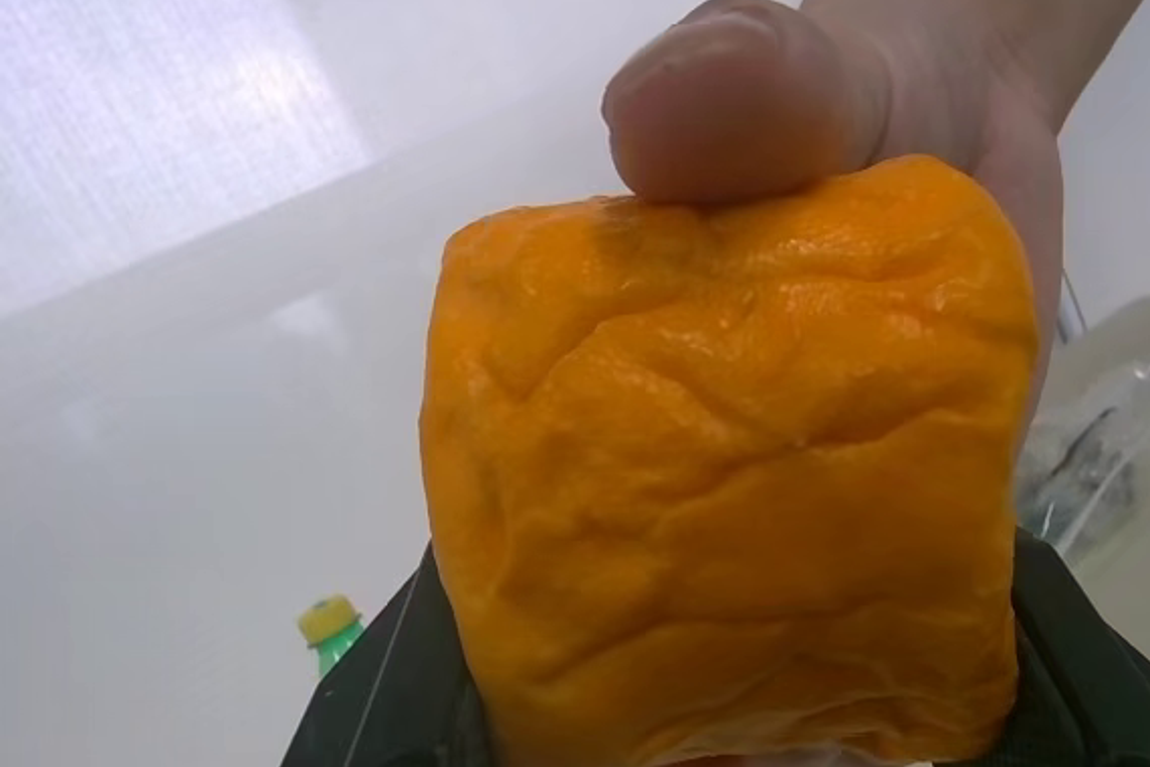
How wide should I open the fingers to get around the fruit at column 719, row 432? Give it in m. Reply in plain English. The true width of the fruit at column 719, row 432 is 0.049 metres.
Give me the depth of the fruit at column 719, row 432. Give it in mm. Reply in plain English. The fruit at column 719, row 432 has a depth from the camera of 63 millimetres.
